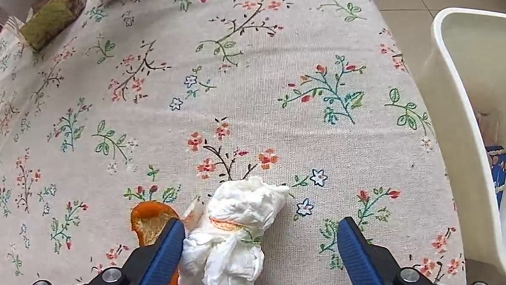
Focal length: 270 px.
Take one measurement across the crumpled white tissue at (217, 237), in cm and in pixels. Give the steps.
Actual size: about 3.5 cm
Endpoints: (191, 228), (264, 254)
Size in the image = sqrt((264 - 191)^2 + (254 - 228)^2) = 77 px
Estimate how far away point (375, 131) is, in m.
0.143
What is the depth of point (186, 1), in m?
0.187
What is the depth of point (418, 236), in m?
0.125
